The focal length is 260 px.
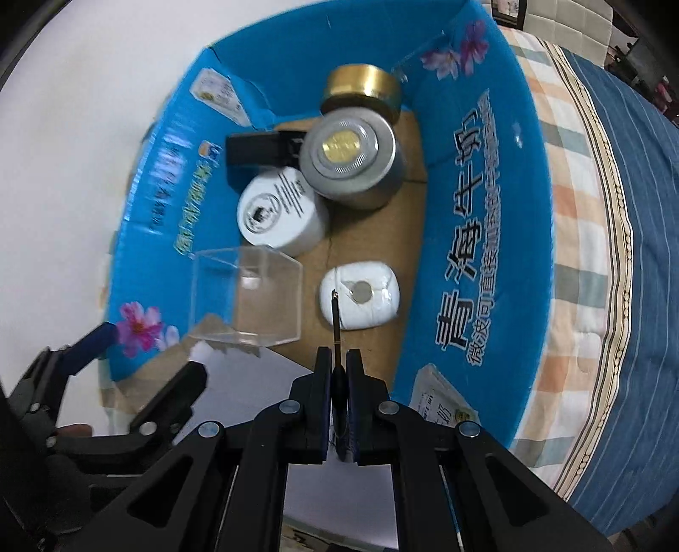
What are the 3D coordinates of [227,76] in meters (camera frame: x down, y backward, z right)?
(-0.194, -0.163, -0.100)

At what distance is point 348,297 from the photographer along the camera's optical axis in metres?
0.16

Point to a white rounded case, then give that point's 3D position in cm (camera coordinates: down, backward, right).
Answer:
(360, 302), at (0.8, -16.0, 1.5)

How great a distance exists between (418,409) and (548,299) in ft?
0.34

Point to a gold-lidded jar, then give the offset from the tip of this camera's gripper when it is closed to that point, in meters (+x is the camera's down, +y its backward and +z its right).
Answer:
(365, 86), offset (-0.166, 0.000, 0.017)

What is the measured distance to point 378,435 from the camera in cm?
6.7

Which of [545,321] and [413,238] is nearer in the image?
[545,321]

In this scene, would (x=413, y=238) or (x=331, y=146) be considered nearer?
(x=331, y=146)

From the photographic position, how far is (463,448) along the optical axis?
0.06 m

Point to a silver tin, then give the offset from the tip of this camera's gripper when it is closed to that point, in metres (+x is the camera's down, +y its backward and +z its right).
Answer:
[352,158], offset (-0.111, -0.006, 0.008)

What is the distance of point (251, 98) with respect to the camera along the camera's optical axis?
18.7 centimetres

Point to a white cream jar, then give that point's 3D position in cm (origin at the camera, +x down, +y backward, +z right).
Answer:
[278,211], at (-5.3, -16.9, -4.0)

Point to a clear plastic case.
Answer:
[248, 298]

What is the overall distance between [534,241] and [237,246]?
212mm

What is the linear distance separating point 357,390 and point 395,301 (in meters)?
0.08

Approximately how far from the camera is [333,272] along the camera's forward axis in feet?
0.56

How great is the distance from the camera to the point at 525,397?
0.222ft

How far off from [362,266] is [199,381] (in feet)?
0.38

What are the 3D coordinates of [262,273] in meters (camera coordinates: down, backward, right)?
(-0.013, -0.206, -0.061)

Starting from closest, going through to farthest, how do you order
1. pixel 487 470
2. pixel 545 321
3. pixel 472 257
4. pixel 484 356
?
pixel 487 470
pixel 545 321
pixel 484 356
pixel 472 257

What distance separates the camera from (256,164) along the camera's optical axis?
0.525 feet

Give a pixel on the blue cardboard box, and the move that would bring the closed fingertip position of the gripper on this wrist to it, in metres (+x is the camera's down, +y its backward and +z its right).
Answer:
(488, 221), offset (-0.068, 0.025, 0.069)

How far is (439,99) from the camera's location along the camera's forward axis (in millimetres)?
142
